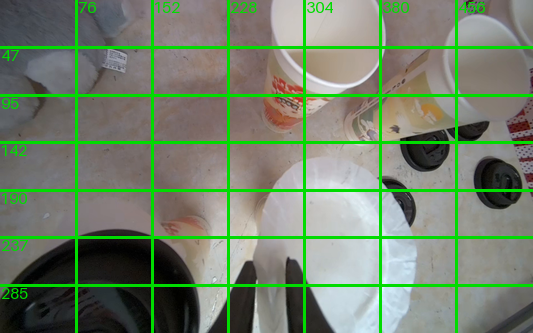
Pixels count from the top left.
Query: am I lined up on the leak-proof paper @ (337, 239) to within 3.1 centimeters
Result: Nope
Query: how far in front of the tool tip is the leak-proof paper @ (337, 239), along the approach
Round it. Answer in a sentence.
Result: Along where the gripper points, the separation between its tips and the leak-proof paper @ (337, 239) is 2 centimeters.
